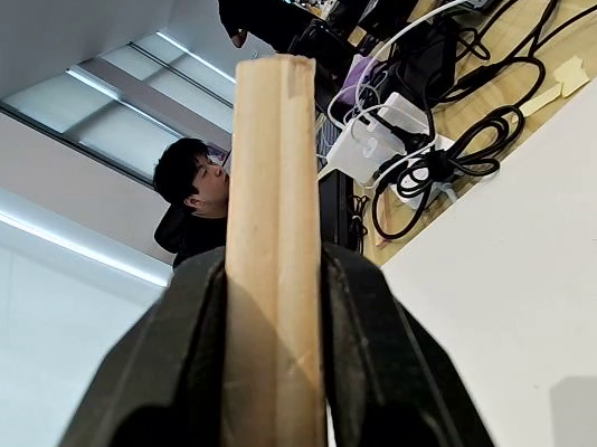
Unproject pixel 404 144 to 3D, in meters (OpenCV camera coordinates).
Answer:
(0.141, -0.106, 0.470)

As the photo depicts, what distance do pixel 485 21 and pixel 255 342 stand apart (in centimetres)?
64.8

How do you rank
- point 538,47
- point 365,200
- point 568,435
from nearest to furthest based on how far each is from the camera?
point 568,435 → point 538,47 → point 365,200

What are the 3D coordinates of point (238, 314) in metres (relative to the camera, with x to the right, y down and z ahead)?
(-0.013, 0.020, 0.073)

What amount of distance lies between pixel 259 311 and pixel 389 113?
0.450 m

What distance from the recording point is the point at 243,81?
0.321ft

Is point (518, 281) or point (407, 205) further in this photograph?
point (407, 205)

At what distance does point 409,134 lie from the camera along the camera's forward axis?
0.464 metres

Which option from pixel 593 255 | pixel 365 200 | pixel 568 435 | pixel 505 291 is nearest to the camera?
pixel 568 435

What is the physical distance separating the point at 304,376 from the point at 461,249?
1.028 feet

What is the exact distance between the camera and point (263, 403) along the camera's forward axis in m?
0.068

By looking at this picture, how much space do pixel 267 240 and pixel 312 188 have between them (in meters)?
0.019

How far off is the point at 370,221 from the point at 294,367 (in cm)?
49.9

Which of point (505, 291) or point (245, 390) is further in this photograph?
point (505, 291)

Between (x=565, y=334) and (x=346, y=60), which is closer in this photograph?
(x=565, y=334)

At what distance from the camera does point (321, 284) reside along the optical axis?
0.263 feet

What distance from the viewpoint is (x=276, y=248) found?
0.078 metres

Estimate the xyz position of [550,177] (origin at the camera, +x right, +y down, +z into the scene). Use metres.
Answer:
(0.207, -0.038, 0.296)

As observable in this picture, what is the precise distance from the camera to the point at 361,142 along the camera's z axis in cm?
51.6

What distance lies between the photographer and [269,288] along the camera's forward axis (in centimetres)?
7.4

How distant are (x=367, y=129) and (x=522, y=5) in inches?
9.87

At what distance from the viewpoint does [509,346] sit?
25.4cm

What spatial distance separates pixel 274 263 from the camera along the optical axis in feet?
0.250
